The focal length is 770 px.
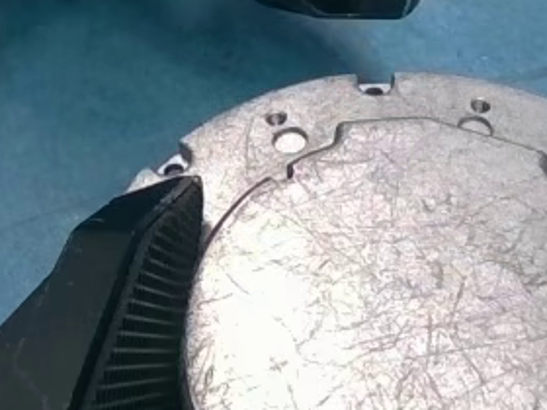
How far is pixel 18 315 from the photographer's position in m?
0.074

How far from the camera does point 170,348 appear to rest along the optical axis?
0.088m

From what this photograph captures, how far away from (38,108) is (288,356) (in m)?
0.091

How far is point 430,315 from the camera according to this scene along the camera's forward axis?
9.0cm

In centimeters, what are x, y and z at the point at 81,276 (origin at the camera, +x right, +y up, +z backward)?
(-1.9, -0.7, -7.8)

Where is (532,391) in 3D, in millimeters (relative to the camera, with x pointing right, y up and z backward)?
(28, -20, -84)

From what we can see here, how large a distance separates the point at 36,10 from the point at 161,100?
3.9 cm

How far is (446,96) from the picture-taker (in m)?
0.114

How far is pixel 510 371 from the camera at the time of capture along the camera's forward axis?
0.280ft

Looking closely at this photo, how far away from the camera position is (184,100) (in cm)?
15.5

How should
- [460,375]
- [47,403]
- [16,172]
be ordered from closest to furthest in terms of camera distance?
[47,403] < [460,375] < [16,172]

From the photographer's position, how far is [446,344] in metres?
0.088

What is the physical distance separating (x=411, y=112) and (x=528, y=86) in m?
0.052

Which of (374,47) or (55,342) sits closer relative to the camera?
(55,342)

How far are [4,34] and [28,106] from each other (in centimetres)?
2.1

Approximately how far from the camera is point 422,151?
10.5 centimetres

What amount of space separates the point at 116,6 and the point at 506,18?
86 millimetres

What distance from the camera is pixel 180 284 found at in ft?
0.302

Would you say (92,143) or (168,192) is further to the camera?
(92,143)

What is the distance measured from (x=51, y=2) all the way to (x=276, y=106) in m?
0.079

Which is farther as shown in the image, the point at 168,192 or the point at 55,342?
the point at 168,192

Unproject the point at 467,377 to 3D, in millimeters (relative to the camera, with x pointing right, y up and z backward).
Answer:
(21, -19, -85)

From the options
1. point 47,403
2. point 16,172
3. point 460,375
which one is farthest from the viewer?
point 16,172
